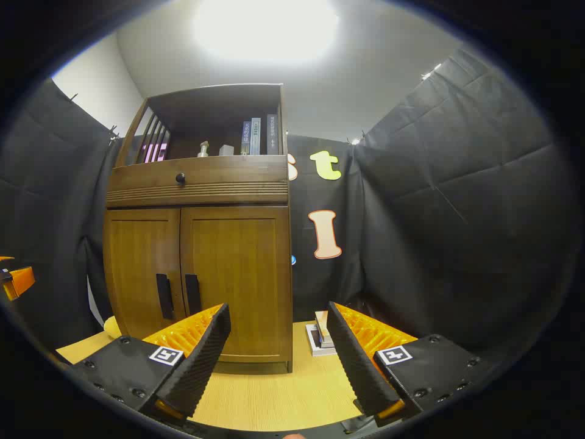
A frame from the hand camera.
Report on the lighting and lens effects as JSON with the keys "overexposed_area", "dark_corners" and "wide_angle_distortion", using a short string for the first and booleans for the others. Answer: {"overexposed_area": "ceiling light at the top", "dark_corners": true, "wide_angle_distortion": true}
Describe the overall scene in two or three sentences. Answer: A brown wooden cabinet with two closed doors, a drawer and an open top shelf stands on a light wood surface, with books and small items on the shelf. Dark sheets hang around it, and colorful letter shapes are fixed to the one behind the cabinet. Two black and orange gripper fingers reach in from the bottom of the view.
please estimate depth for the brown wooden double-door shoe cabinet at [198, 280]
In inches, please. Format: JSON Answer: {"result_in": 16.6}
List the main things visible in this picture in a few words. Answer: Wooden cabinet, books, dark curtains, wall letters, gripper fingers, ceiling light
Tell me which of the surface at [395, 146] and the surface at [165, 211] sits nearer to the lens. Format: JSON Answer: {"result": "surface at [165, 211]"}
